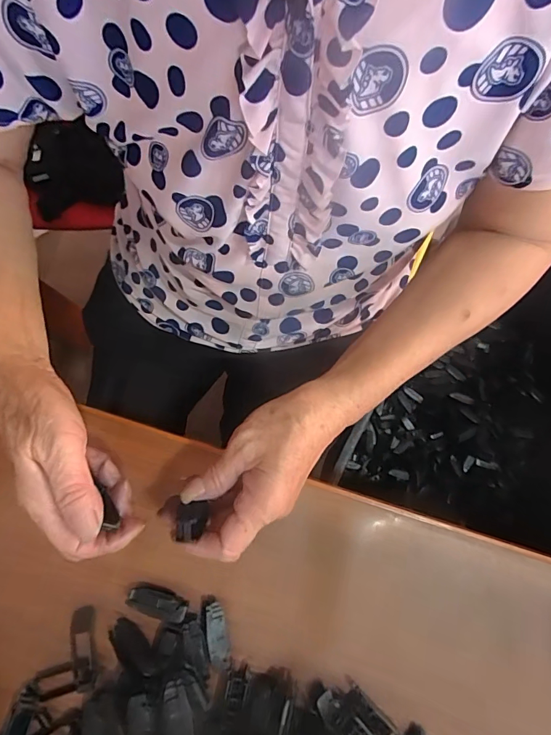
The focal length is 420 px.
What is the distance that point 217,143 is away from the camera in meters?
0.250

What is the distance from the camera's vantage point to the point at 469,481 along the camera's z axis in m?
0.874

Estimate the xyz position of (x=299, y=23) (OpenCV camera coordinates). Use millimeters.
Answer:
(10, -148, 182)

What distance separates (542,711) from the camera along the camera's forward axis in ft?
1.108

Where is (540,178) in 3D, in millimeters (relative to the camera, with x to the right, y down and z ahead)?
(165, -118, 265)

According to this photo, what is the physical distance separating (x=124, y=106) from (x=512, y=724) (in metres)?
0.536

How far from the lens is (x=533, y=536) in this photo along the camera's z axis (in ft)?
2.519

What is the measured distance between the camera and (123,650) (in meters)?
0.330

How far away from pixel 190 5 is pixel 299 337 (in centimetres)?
30.5

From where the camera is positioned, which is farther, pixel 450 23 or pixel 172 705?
pixel 172 705

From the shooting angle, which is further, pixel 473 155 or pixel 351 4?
pixel 473 155

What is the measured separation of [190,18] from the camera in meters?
0.198

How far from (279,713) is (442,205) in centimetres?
39.0

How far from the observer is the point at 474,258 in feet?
1.038

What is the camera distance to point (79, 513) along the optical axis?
0.792 feet

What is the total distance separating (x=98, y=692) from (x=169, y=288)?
1.166ft

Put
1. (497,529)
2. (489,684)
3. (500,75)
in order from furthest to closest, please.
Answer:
(497,529) → (489,684) → (500,75)

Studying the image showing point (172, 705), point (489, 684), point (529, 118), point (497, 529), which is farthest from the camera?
point (497, 529)

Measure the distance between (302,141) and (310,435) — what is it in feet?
0.574

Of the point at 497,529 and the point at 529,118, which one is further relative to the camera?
the point at 497,529

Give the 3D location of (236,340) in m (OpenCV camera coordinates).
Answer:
(-0.041, -0.029, 0.451)

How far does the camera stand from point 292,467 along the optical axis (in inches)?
10.62

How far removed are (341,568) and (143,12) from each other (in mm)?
396
